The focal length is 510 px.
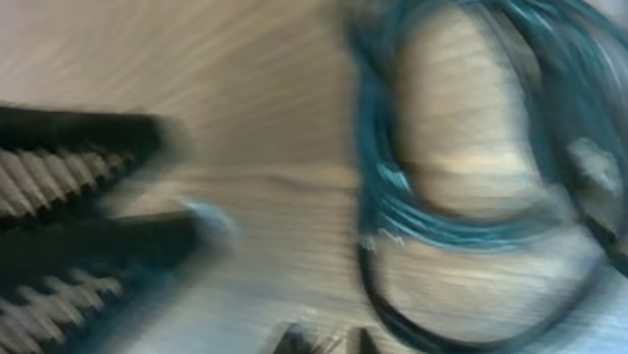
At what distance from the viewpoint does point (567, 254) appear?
0.645ft

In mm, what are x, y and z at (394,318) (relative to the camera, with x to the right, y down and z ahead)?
(41, 71, 256)

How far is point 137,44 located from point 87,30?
7.0cm

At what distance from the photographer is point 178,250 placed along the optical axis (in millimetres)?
129

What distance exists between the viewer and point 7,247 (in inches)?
4.07

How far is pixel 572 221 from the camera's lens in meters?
0.193

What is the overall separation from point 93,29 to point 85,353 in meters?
0.334

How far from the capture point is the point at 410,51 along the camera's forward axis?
0.227 m

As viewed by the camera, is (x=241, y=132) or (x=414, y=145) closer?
(x=414, y=145)

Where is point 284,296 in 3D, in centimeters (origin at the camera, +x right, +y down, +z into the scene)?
(-1.7, 7.1, 30.5)

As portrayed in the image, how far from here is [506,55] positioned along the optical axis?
0.200 metres

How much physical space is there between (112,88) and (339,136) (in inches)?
8.50

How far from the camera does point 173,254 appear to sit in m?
0.127

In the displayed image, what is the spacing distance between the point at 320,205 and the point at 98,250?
17.0 cm

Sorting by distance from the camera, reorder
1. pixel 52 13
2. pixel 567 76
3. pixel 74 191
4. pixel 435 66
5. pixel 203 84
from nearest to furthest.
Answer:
pixel 74 191 → pixel 567 76 → pixel 435 66 → pixel 203 84 → pixel 52 13

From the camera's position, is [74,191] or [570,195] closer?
[74,191]

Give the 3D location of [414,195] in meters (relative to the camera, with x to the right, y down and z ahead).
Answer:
(0.047, 0.009, 0.237)

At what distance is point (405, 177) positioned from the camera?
0.238m

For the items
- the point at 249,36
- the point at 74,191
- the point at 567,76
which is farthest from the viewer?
the point at 249,36

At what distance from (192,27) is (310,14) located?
9.6 cm

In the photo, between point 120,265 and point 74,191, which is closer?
point 120,265

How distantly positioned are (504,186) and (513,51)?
0.055 meters

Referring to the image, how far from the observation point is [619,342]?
189mm
